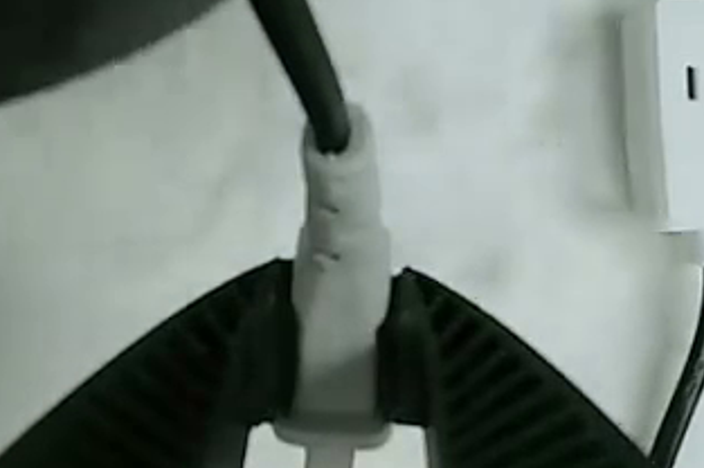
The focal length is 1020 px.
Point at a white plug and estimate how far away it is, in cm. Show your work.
Position in the image: (327, 223)
Opposite edges: (290, 290), (389, 299)
Size in pixels = sqrt((389 - 290)^2 + (299 - 290)^2) = 99 px
Actual size: about 1.2 cm
Distance from the camera = focal length * actual size / size in pixels = 1020 * 1.2 / 99 = 12.4 cm
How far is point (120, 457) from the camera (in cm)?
9.7
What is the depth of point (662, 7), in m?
0.21
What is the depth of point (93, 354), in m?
0.21
